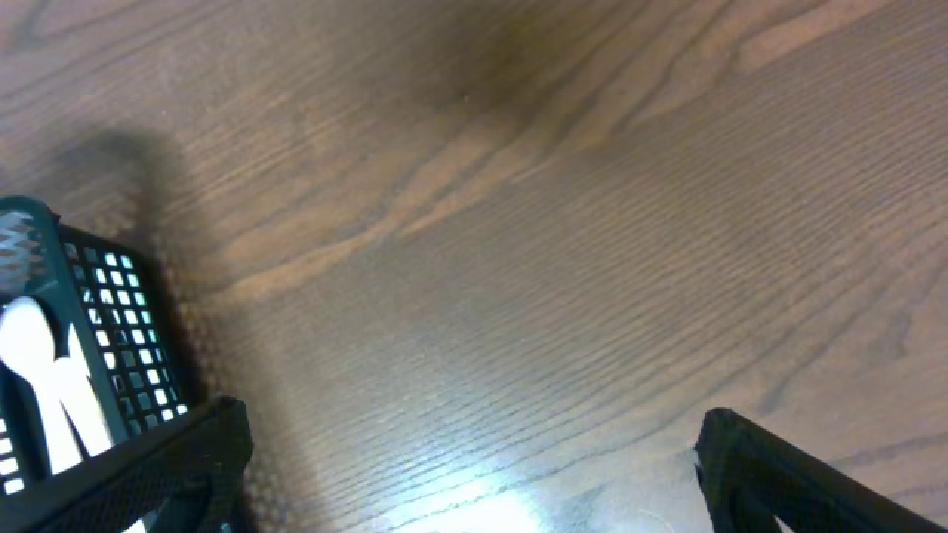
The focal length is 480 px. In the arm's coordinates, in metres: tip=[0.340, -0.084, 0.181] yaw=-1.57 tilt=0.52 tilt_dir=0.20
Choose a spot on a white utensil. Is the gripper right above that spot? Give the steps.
White utensil: at (27, 345)
Going straight down, the gripper lands at: (508, 349)
Error right in the picture ≈ -0.302 m
Error up in the picture ≈ -0.001 m
Picture right, in the arm's axes = (cos(yaw), sin(yaw)) = (cos(-1.57), sin(-1.57)) = (0.001, -1.000)
Picture up, in the arm's axes = (-sin(yaw), cos(yaw)) = (1.000, 0.001)
Move = error right * picture right + error up * picture up = -0.302 * (0.001, -1.000) + (-0.001) * (1.000, 0.001) = (-0.001, 0.302) m
Goal = tip + move = (0.340, -0.084) + (-0.001, 0.302) = (0.339, 0.218) m
Length of the move = sqrt((-0.001)^2 + 0.302^2) = 0.302 m
Lined up (within 0.02 m)? 0.302 >= 0.02, so no
